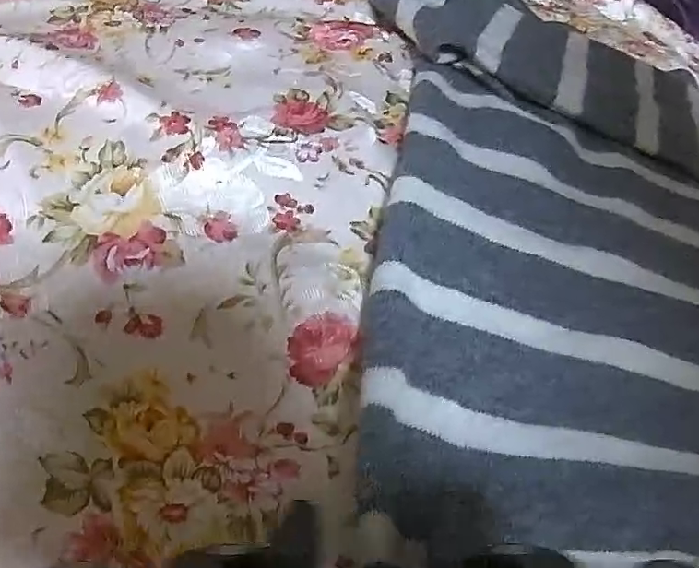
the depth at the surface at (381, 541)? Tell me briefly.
Along the camera's viewing axis, the surface at (381, 541) is 15.3cm out.
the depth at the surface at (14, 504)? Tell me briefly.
Along the camera's viewing axis, the surface at (14, 504) is 13.8cm out.
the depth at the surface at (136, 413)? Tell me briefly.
Along the camera's viewing axis, the surface at (136, 413) is 17.3cm out.
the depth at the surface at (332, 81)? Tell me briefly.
Along the camera's viewing axis, the surface at (332, 81) is 28.2cm out.
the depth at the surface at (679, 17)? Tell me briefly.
Along the camera's viewing axis, the surface at (679, 17) is 61.6cm out.
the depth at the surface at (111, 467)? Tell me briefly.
Along the camera's viewing axis, the surface at (111, 467) is 15.7cm out.
